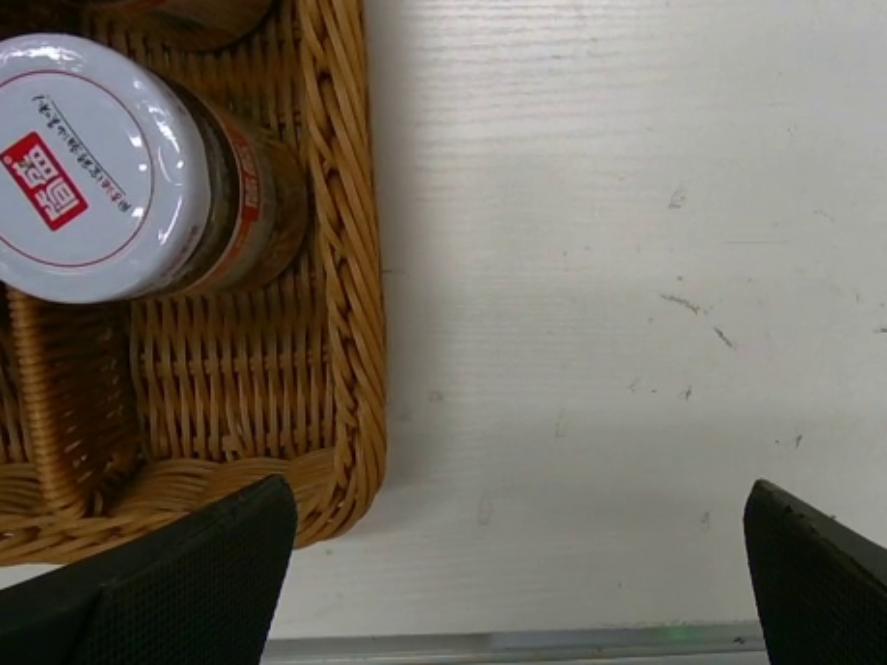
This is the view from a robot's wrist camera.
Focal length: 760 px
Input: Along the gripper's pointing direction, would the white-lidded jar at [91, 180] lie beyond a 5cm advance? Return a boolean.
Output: True
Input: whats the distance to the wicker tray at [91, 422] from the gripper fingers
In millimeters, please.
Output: 186mm
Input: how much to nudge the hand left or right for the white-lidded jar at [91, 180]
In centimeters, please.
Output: Left: 10.1cm
